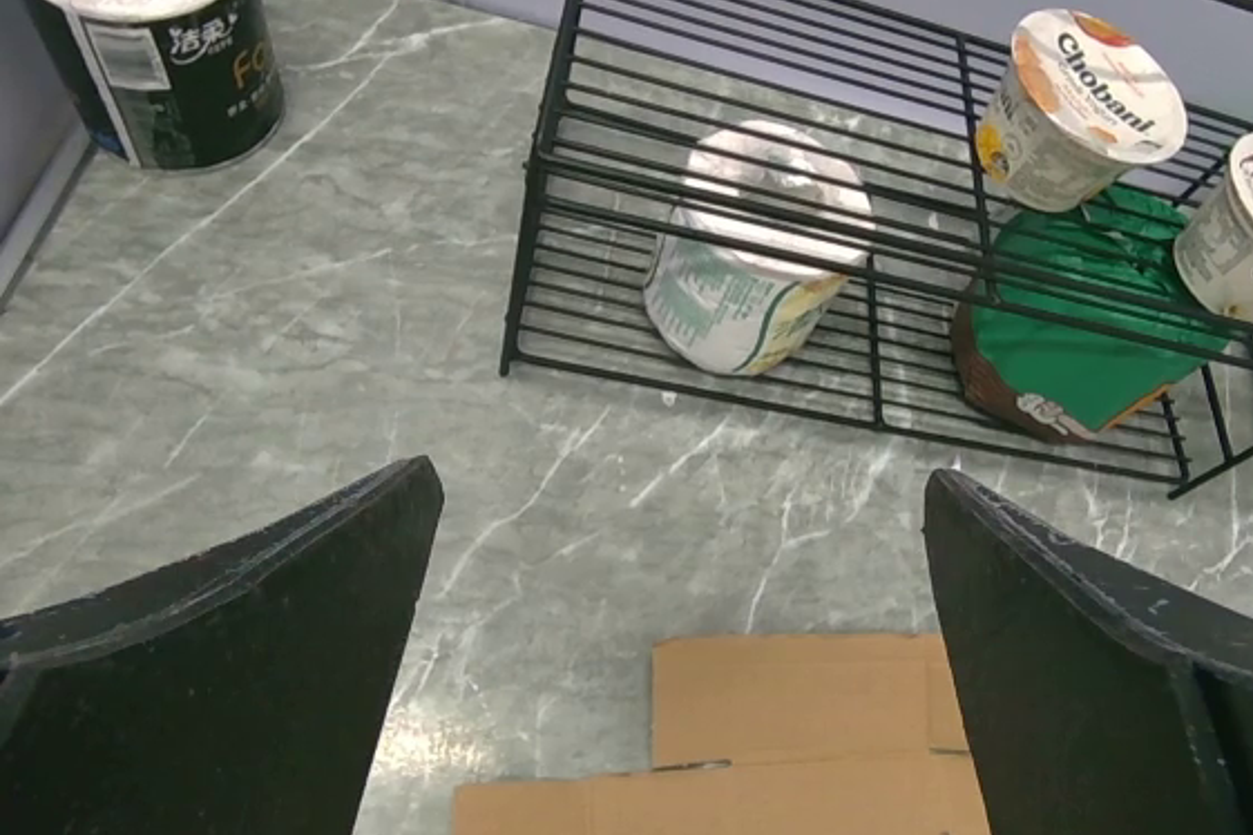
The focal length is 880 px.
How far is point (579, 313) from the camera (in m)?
0.493
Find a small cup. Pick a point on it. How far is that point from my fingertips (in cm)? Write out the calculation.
Where the fingertips would meet: at (676, 484), depth ~ 14.9 cm
Small cup: at (1084, 112), depth ~ 40.1 cm
Ahead = object depth - fingertip depth = 40.1 - 14.9 = 25.2 cm
Right of the fingertips ~ 17.8 cm
Down from the fingertips ~ -14.1 cm
Straight-line distance = sqrt(ahead**2 + right**2 + down**2) = sqrt(25.2**2 + 17.8**2 + (-14.1)**2) = 33.9 cm
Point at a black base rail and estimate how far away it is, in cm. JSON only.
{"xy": [673, 39], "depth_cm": 60.9}
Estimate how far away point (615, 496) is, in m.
0.453
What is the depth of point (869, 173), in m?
0.625
